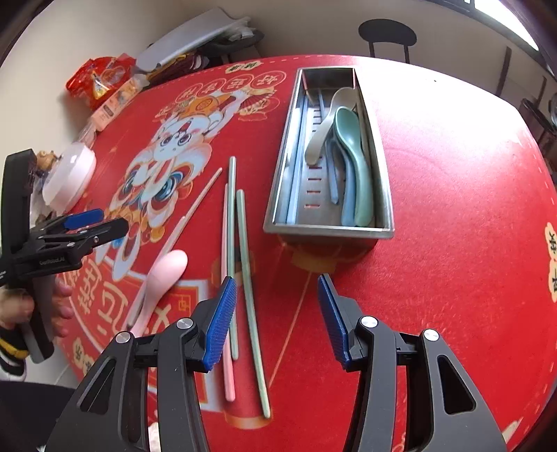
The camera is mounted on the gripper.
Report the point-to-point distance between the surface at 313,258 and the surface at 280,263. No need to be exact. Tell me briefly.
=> Roughly 3 cm.
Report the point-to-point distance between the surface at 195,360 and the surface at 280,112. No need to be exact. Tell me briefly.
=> Roughly 32 cm.
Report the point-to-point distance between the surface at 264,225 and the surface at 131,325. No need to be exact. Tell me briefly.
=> Roughly 20 cm.
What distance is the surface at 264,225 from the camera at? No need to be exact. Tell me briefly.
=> Approximately 16 cm.
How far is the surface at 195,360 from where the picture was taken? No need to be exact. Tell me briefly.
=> I'd say 6 cm.
